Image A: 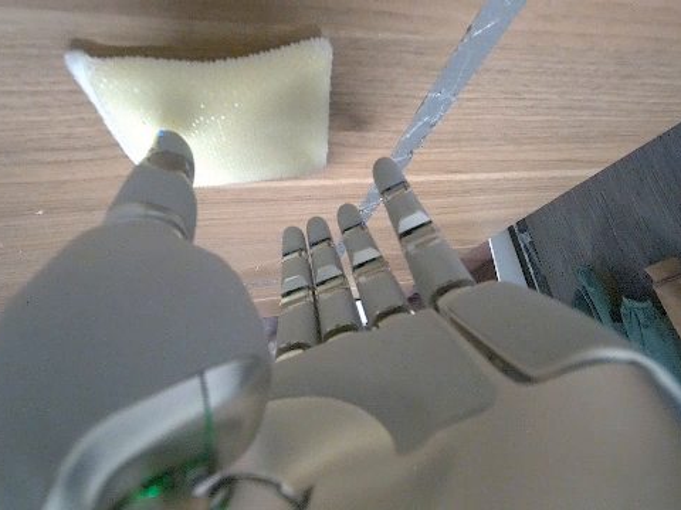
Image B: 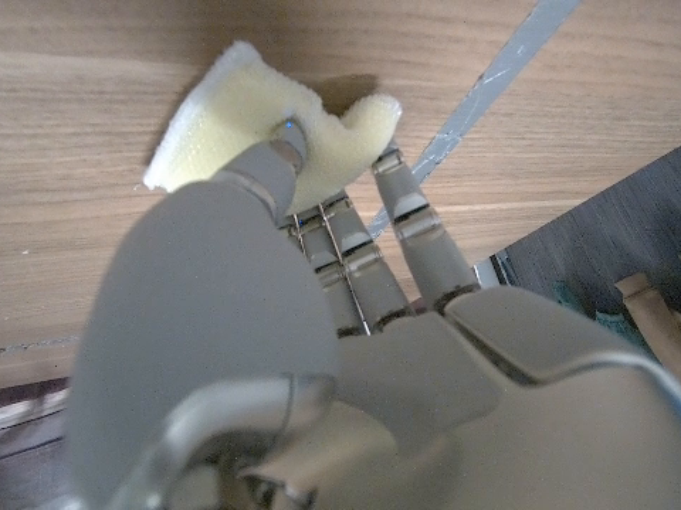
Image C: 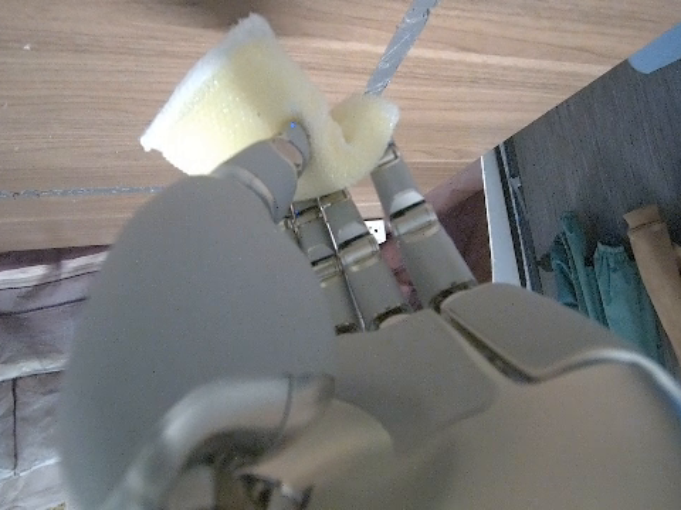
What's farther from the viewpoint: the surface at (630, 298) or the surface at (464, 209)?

The surface at (630, 298)

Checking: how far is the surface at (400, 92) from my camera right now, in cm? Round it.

29 cm

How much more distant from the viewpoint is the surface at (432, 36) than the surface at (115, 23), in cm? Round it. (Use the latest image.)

6 cm

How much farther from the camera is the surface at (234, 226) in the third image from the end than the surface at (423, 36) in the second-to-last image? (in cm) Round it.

14 cm

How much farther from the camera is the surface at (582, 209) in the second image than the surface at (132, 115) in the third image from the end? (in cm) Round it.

128 cm

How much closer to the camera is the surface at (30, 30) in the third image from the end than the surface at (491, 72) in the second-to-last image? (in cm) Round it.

5 cm

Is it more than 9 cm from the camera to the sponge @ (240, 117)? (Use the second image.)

Yes

